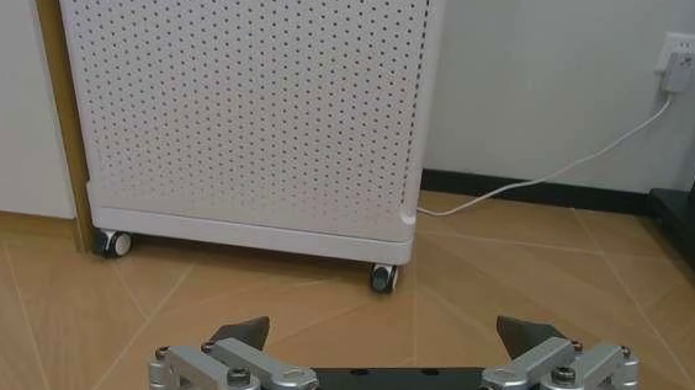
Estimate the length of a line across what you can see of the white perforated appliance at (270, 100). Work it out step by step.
Actual span ≈ 54.2 cm
Edge pixels: (78, 100), (429, 100)
Span in pixels = 429 - 78 = 351 px
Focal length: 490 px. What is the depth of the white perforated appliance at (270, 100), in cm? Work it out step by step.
Distance = focal length * actual span / span in pixels = 490 * 54.2 / 351 = 75.7 cm
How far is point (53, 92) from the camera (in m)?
0.739
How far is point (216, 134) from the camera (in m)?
0.751
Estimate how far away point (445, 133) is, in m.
1.203
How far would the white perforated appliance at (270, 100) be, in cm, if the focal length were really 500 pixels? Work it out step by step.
Distance = focal length * actual span / span in pixels = 500 * 54.2 / 351 = 77.2 cm
